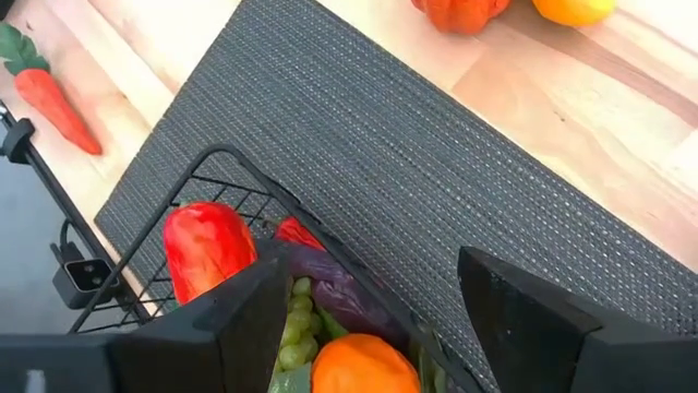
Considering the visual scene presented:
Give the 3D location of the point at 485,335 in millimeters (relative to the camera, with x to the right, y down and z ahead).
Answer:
(36, 35, 90)

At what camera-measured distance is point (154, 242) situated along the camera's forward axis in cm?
39.6

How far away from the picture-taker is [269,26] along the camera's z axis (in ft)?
1.197

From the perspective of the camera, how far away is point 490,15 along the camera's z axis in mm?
275

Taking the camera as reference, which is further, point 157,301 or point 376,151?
point 157,301

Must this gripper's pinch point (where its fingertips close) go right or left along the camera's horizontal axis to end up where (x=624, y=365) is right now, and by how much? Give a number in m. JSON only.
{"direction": "right", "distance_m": 0.030}

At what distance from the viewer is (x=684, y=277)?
24.0 cm

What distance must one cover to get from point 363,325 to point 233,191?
199 mm

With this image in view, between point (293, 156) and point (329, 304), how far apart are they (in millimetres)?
154

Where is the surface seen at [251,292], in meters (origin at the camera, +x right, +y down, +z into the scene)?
(-0.020, 0.019, 0.073)

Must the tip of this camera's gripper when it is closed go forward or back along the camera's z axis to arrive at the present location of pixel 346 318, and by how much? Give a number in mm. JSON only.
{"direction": "forward", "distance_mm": 142}

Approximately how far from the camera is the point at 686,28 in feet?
0.824

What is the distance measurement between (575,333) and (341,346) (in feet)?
0.611

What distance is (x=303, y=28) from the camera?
1.153ft

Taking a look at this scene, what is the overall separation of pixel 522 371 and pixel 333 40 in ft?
1.080

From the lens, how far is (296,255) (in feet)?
0.795

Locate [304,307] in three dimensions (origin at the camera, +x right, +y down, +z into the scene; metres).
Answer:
(-0.032, 0.083, 0.270)

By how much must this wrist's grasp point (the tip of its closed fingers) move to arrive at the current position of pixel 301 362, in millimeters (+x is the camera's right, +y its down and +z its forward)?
(-41, 93, 129)

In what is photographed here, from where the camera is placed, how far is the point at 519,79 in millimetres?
284

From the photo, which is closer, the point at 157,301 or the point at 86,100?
the point at 157,301

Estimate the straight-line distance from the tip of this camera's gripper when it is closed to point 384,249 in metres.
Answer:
0.203

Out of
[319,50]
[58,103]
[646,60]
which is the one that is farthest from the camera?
[58,103]

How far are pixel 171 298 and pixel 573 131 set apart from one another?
1.349ft

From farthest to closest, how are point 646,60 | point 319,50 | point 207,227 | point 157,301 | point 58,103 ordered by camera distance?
point 58,103 > point 157,301 > point 319,50 > point 646,60 > point 207,227

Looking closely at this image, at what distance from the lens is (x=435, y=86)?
305 mm

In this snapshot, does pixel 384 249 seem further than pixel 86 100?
No

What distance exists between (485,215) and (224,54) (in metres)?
0.314
